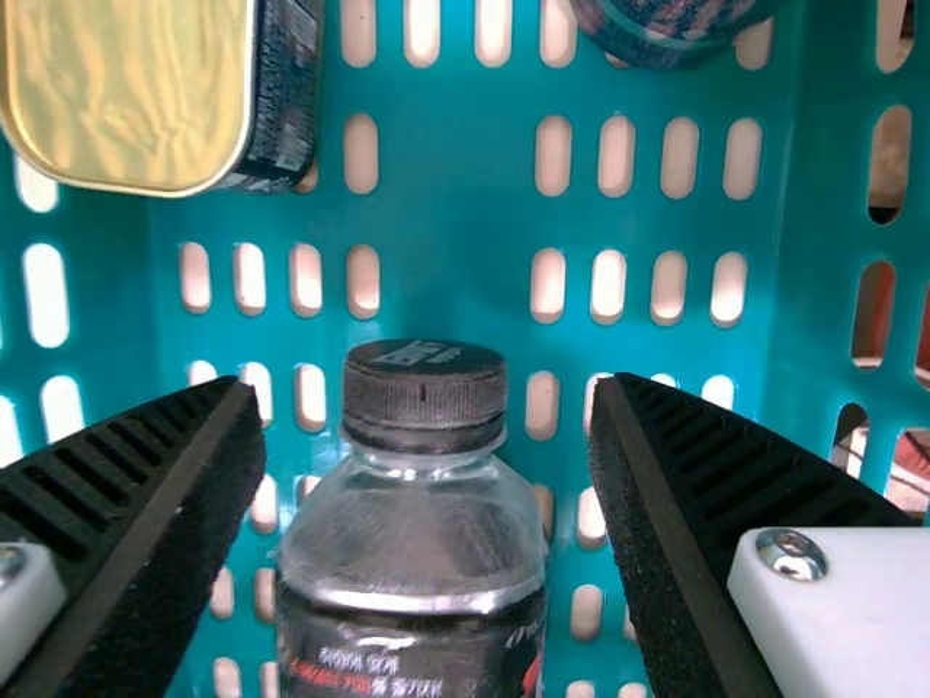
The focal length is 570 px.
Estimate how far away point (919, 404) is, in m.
0.119
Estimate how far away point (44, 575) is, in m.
0.063
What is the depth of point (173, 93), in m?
0.117
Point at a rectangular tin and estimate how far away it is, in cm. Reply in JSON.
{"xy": [124, 89], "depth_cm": 11.8}
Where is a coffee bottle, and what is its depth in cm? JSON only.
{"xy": [416, 559], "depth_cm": 11.9}
